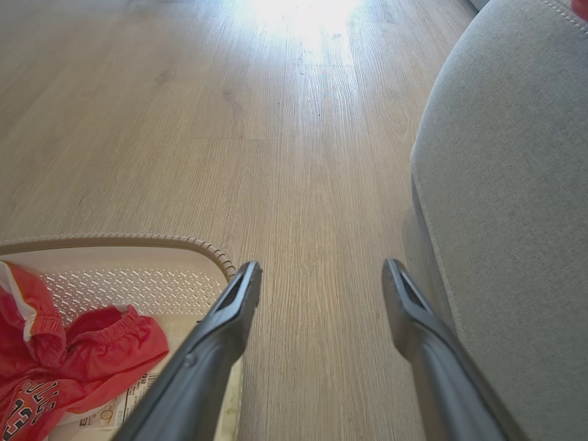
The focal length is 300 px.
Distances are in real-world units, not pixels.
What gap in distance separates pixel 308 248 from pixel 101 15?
1053 mm

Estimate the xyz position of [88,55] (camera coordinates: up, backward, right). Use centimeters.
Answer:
(43.2, -81.5, -53.7)

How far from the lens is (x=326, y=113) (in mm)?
651

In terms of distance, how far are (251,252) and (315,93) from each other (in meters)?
0.428

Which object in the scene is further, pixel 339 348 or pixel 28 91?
pixel 28 91

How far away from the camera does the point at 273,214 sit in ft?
1.629

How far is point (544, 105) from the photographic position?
0.179 m

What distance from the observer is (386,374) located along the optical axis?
0.352 metres

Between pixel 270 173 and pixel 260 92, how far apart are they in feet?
0.839

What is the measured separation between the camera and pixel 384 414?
329 mm

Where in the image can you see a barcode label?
(122,405)

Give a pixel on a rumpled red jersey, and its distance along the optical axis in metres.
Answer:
(5, 343), 0.310 metres

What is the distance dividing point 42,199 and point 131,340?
13.51 inches

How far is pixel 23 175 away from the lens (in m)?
0.568

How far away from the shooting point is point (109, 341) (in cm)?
34.7

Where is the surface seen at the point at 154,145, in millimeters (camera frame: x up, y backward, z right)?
(144, -603, -267)

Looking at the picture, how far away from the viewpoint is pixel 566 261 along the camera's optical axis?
0.159 m

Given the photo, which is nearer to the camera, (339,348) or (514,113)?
(514,113)

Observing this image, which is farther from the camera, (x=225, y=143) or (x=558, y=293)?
(x=225, y=143)
